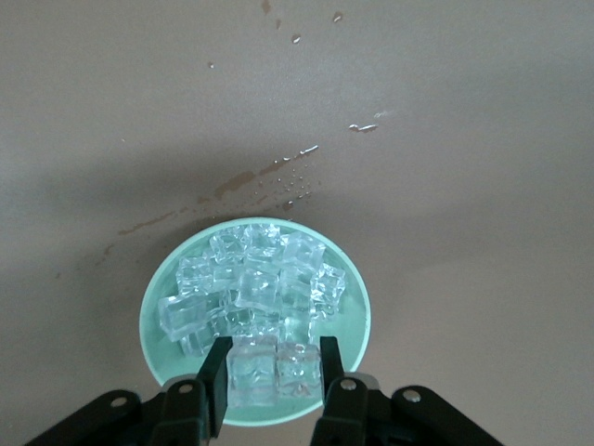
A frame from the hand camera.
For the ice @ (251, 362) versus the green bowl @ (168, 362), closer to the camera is the ice.
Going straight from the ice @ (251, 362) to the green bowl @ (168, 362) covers 4.0in.
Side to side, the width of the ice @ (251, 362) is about 0.7in.
